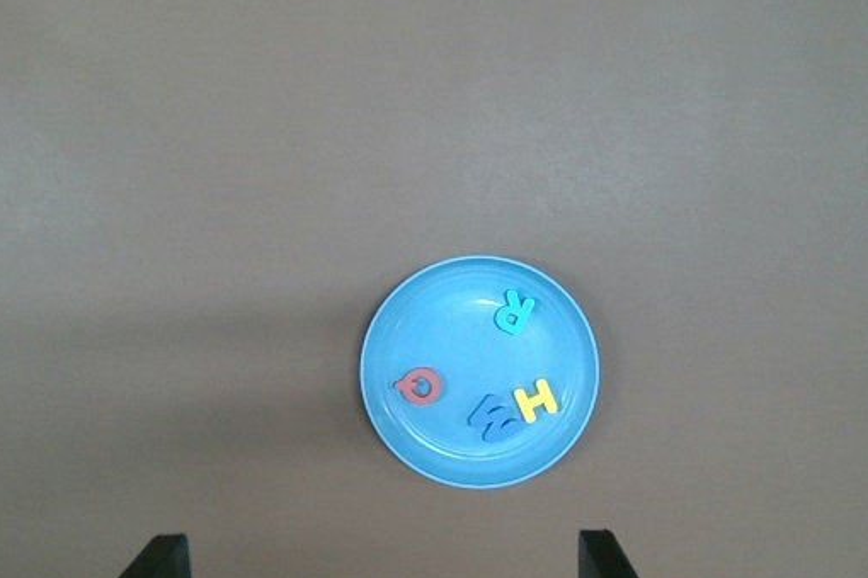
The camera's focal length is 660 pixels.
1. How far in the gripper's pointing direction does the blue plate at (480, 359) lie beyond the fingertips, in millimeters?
Approximately 398 mm
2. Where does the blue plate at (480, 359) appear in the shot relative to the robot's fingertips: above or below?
Above
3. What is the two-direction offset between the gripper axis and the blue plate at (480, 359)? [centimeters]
5.9 cm right, then 3.6 cm down
